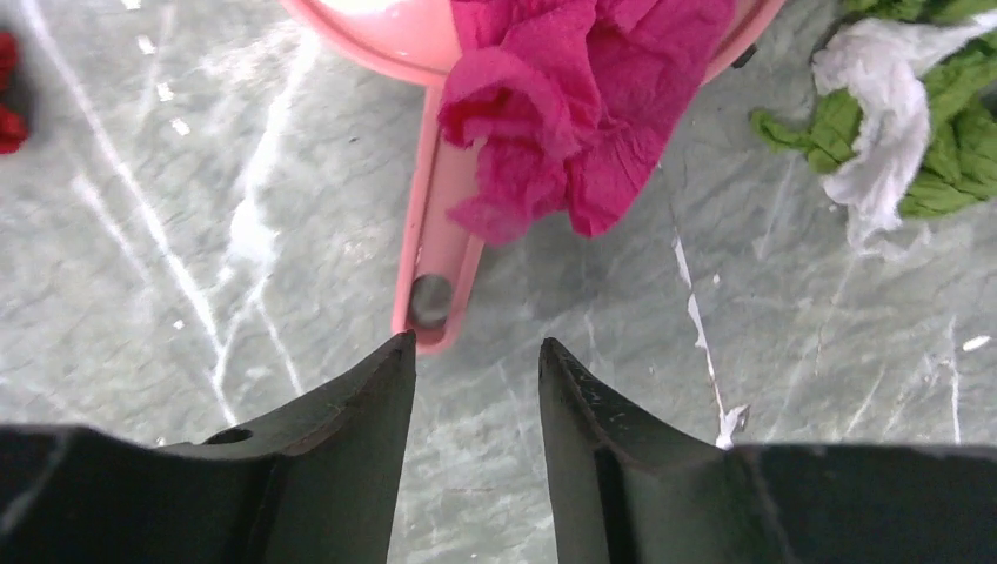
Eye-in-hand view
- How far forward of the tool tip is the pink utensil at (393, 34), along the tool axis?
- The pink utensil at (393, 34) is 38 millimeters ahead.
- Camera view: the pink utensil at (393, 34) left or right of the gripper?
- Left, no doubt.
